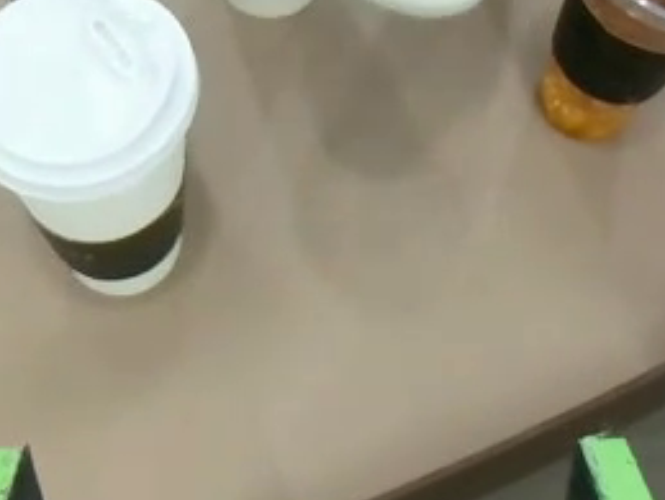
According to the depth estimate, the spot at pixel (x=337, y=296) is 47.0cm from the camera.
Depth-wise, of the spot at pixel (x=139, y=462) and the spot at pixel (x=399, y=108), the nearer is the spot at pixel (x=139, y=462).
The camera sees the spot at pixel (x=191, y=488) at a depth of 42.8cm.
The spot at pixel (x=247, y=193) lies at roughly 48.6cm from the camera.
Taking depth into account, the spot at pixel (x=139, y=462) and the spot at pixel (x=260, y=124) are 19.2cm apart.
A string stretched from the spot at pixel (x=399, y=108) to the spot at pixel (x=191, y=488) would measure 23.4cm.
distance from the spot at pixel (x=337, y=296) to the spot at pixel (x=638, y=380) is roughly 15.7cm
